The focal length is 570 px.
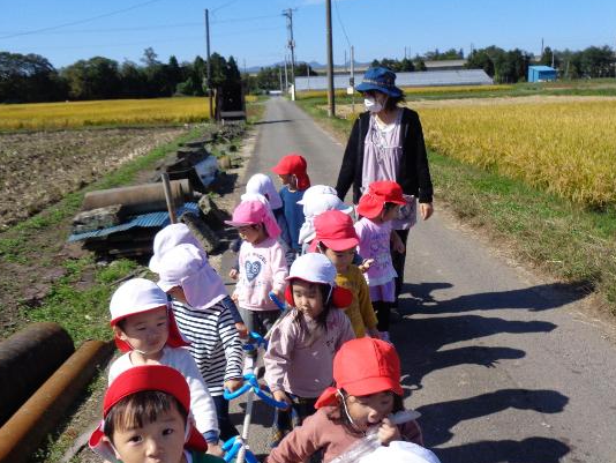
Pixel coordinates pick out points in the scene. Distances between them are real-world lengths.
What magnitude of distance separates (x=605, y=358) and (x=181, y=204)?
269 inches

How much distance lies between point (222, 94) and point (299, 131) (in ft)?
20.7

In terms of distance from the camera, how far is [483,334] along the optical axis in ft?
16.7

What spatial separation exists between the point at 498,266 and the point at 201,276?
462 cm

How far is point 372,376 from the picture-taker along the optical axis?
2.12m

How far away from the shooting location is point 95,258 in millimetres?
8182

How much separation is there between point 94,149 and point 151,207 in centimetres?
1810

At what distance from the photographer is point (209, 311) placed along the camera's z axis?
10.8 feet

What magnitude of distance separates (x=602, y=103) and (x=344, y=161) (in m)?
33.6

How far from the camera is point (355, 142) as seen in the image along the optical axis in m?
5.23

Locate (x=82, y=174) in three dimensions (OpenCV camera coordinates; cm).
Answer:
(-682, -171, 1694)

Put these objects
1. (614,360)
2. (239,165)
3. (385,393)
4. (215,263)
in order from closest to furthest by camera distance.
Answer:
(385,393) → (614,360) → (215,263) → (239,165)

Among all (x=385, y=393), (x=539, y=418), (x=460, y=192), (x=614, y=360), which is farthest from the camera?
(x=460, y=192)

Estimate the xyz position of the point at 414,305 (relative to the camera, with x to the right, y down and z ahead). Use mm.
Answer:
(1094, 758, 5832)

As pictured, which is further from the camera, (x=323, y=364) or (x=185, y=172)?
(x=185, y=172)

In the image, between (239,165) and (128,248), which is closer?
(128,248)

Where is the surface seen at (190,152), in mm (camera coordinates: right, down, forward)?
(-2802, -1876, 13481)

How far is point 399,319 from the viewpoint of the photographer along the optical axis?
5.49 m

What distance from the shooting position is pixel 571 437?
3.52 metres

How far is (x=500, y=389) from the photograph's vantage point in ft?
13.6

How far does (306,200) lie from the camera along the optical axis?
15.8 feet

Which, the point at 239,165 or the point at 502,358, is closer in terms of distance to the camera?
the point at 502,358

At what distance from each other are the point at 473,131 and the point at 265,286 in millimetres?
14538
